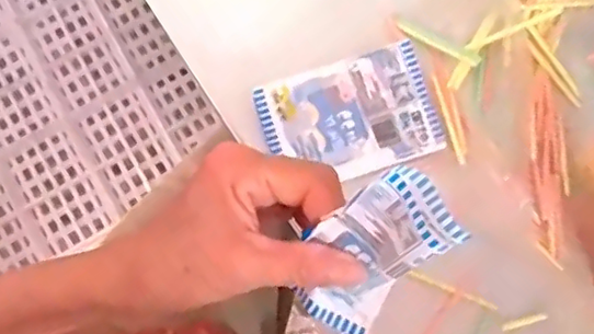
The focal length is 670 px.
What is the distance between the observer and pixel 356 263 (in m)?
0.305

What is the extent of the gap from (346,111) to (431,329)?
141 mm

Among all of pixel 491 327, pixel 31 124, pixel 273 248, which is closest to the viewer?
pixel 273 248

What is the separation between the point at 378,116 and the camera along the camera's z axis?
42.0 cm

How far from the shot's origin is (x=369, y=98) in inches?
16.62

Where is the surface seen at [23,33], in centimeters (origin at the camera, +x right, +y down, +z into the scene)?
(-33.3, -16.3, 79.2)

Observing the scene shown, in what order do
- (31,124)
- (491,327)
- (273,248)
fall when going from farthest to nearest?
1. (31,124)
2. (491,327)
3. (273,248)

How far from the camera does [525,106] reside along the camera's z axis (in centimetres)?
42.2

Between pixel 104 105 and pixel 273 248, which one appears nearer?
pixel 273 248

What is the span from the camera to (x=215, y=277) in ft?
0.993

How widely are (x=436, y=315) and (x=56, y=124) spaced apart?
0.536m

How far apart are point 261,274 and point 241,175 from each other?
0.046m

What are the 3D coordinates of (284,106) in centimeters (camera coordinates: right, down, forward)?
(-0.8, -3.8, 41.5)

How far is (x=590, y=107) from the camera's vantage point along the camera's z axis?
42.3 centimetres

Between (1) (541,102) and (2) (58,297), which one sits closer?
(2) (58,297)

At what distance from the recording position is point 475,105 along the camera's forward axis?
16.40 inches

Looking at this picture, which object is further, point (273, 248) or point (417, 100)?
point (417, 100)

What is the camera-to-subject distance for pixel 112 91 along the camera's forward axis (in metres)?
0.786

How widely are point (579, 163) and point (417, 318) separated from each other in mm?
136

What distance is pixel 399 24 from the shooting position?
0.426 metres

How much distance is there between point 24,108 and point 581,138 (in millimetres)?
611

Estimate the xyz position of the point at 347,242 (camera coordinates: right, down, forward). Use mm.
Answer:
(23, 34, 303)
